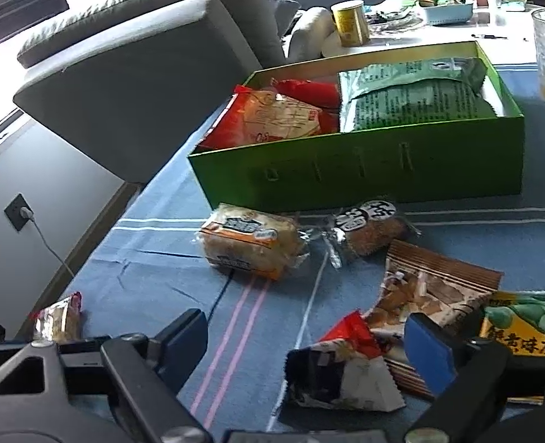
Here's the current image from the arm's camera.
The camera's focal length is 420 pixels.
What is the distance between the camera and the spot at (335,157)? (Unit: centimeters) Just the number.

31.1

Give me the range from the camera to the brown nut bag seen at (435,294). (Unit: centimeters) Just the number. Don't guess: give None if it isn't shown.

22.1

